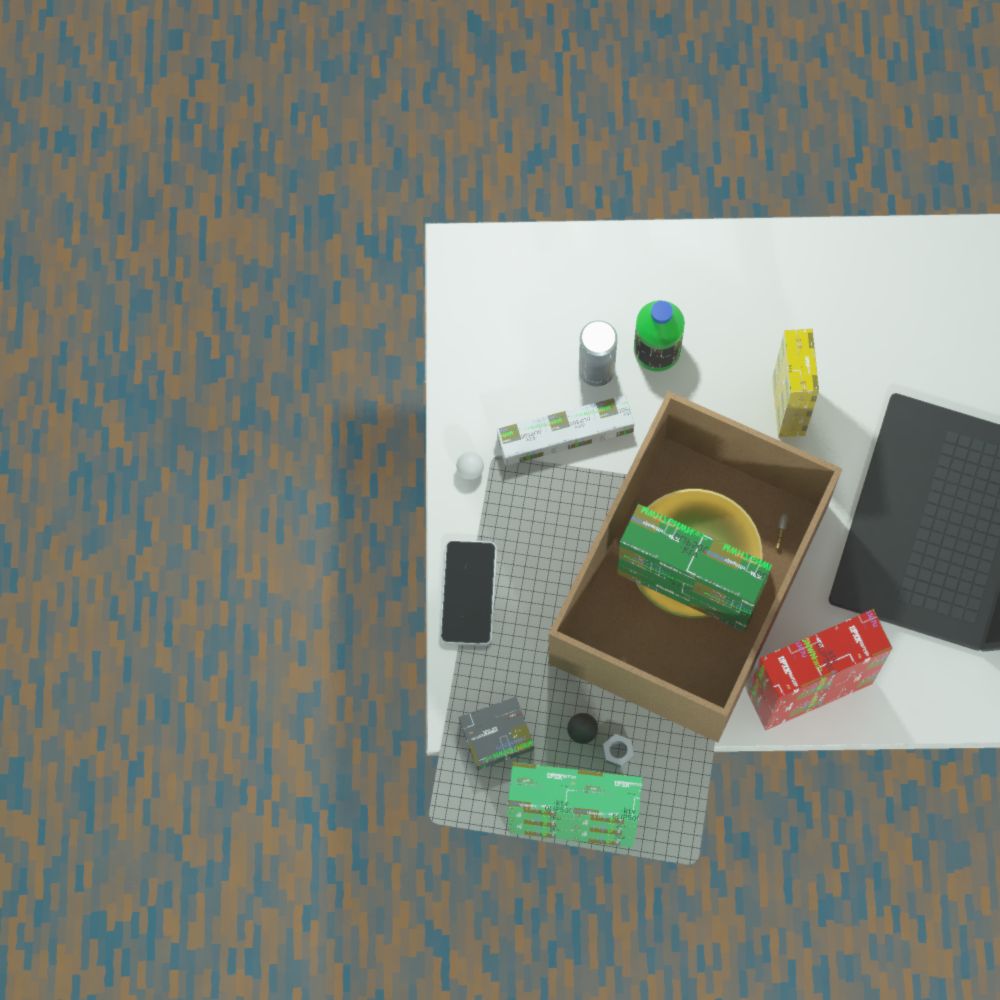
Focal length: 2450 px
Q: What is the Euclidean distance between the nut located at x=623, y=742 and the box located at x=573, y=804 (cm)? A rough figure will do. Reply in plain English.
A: Around 23 centimeters, point to point.
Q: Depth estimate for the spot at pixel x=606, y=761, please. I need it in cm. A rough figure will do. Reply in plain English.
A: Looks like 337 centimeters.
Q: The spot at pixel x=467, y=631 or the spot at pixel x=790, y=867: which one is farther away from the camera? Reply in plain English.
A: That would be the spot at pixel x=790, y=867.
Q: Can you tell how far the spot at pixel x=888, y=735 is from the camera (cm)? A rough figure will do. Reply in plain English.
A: The camera is 339 centimeters from the spot at pixel x=888, y=735.
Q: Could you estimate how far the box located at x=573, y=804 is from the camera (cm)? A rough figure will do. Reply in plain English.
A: Its depth is about 316 centimeters.
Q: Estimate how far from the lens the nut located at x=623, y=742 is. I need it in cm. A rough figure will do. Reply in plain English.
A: 337 centimeters or so.
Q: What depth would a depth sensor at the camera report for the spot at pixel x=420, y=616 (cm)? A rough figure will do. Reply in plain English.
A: About 417 centimeters.
